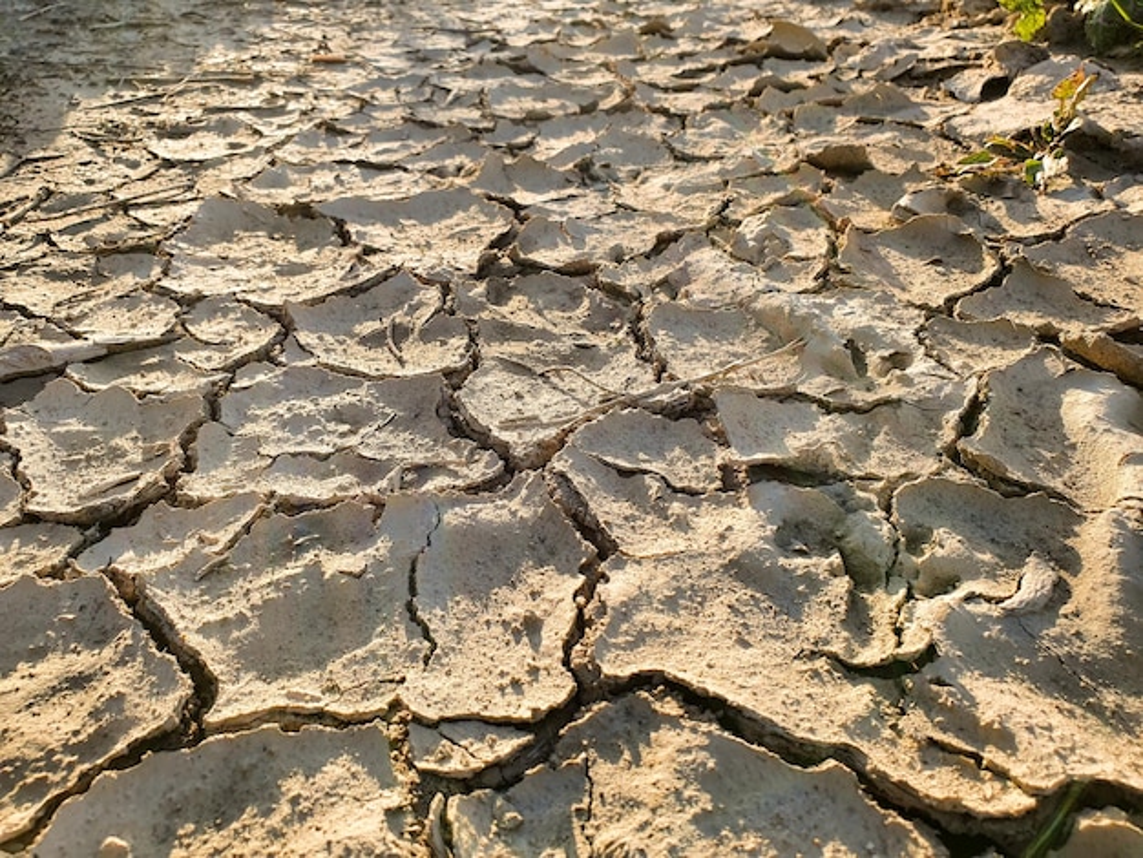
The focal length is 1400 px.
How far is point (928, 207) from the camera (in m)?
0.928
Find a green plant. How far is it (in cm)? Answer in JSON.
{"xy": [1036, 141], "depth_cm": 99.6}
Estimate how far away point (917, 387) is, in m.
0.758
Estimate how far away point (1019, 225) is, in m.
0.903
